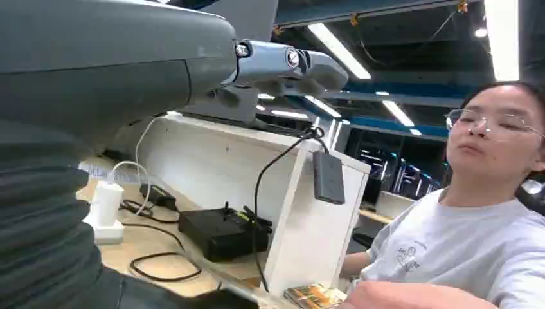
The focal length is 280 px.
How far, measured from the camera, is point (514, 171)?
44.7 cm

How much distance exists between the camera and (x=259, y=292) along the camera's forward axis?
377mm

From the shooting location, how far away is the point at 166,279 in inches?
13.39

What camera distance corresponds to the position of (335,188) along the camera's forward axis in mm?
349

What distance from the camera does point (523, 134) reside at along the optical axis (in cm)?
43.0

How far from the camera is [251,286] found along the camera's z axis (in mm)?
402
